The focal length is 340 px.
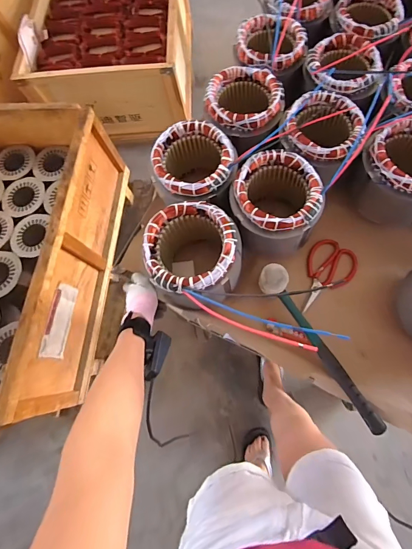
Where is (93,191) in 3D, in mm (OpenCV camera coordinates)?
(-377, -297, 1142)

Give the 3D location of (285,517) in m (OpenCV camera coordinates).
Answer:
(0.114, 0.318, 0.543)

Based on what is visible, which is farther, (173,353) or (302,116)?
(173,353)

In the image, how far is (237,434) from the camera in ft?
4.29

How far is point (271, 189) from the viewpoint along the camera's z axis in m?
0.62

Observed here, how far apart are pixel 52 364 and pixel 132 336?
23.62 inches

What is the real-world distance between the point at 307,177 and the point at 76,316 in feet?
2.85

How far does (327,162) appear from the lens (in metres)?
0.56

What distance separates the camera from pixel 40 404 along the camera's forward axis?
0.93m

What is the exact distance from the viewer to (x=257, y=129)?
570mm

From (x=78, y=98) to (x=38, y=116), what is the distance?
0.33m

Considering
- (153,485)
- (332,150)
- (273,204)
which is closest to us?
(332,150)

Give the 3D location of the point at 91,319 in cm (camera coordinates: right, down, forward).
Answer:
(-37.4, 12.2, 121.9)

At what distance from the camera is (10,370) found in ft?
2.77

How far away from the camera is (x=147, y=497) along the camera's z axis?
1.26m

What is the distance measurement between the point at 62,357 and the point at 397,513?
3.952 feet

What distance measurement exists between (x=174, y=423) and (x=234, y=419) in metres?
0.21

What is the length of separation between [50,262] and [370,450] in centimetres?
122.4

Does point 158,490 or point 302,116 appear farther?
point 158,490

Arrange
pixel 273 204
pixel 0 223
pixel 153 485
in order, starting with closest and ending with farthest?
pixel 273 204
pixel 0 223
pixel 153 485

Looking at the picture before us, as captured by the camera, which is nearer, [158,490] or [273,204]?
[273,204]

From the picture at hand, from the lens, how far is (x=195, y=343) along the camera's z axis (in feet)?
4.47

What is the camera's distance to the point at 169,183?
0.54 meters
